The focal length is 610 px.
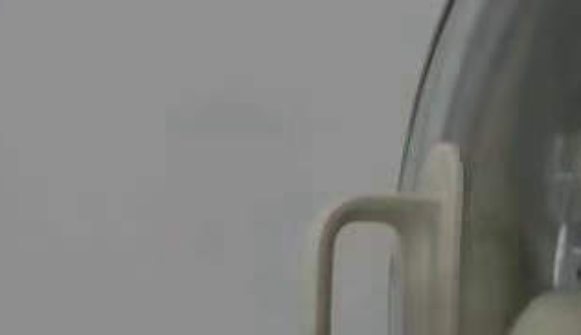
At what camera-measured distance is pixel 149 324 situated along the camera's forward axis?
1.577ft

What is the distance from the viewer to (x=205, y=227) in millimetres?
496

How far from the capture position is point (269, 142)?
50.8 cm

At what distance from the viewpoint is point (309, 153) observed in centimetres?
50.9

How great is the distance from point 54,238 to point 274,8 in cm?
26.4

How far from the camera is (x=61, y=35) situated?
0.504 metres

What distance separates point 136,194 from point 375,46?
9.23 inches

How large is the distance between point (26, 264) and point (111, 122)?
0.439 ft

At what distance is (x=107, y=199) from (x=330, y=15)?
0.791ft

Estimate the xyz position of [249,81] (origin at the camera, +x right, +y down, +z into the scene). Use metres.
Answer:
(-0.035, -0.070, 0.513)

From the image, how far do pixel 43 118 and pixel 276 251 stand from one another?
0.221 meters

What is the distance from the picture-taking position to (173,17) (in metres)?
0.514

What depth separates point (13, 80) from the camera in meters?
0.499

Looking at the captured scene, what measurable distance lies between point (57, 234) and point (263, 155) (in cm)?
18.0

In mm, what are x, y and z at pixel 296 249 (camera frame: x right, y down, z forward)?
(5, 68, 498)

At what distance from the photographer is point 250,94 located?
51.1 cm

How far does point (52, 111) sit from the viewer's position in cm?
49.9

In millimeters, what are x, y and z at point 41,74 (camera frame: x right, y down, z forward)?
(-205, -76, 501)
